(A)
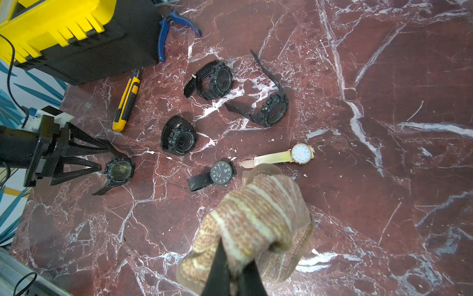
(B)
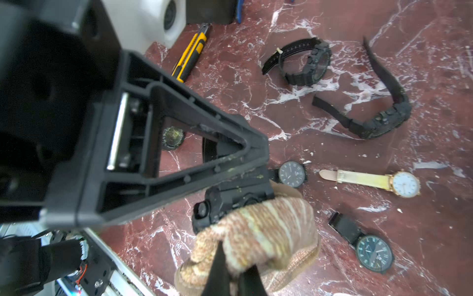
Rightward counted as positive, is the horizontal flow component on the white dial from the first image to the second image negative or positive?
positive
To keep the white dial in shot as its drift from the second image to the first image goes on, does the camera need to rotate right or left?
left
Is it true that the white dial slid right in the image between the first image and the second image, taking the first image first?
yes
